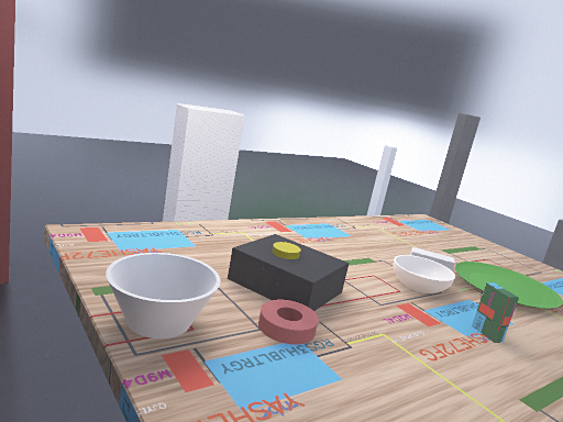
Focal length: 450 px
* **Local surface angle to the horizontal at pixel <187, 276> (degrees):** 66°
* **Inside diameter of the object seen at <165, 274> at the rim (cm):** 11.4 centimetres
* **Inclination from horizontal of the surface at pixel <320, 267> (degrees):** 0°
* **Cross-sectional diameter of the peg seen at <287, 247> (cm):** 4.0 centimetres
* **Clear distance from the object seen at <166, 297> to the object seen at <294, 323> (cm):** 6.6 centimetres
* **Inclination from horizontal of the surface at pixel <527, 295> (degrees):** 0°
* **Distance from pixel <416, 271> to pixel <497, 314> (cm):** 19.5 centimetres
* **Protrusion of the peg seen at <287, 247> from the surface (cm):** 1.0 centimetres
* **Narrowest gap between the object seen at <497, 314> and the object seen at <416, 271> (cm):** 7.6 centimetres
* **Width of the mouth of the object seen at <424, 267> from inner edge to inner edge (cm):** 9.5 centimetres
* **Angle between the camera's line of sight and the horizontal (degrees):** 16°
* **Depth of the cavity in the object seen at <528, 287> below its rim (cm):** 1.1 centimetres
